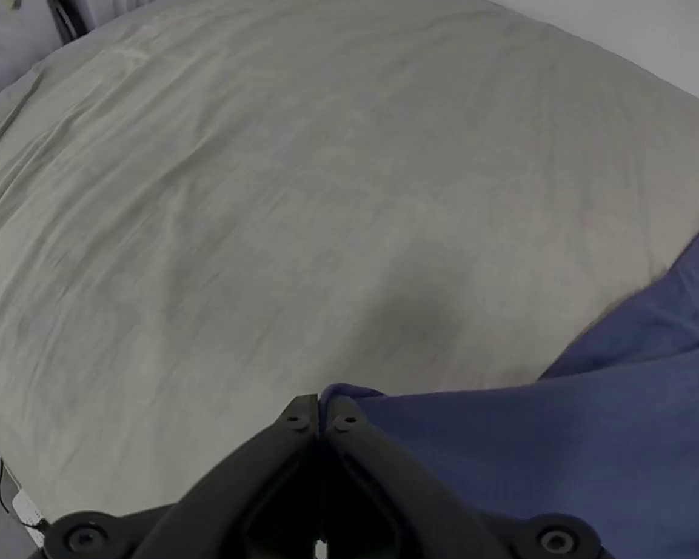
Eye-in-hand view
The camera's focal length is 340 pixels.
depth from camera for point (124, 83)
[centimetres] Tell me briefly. The z-distance from the camera to point (124, 83) is 32.5 cm.
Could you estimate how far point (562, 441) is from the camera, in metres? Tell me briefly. Point (562, 441) appears at a camera distance of 0.154 m.
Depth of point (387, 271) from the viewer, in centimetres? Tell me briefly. Point (387, 271) has a depth from the camera of 20.7 cm.
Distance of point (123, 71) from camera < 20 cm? nope
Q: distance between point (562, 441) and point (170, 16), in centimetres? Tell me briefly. The real-world distance between point (562, 441) and point (170, 16) is approximately 80.9 cm.
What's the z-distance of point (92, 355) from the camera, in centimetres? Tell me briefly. Along the camera's viewing axis, point (92, 355) is 16.7 cm out.
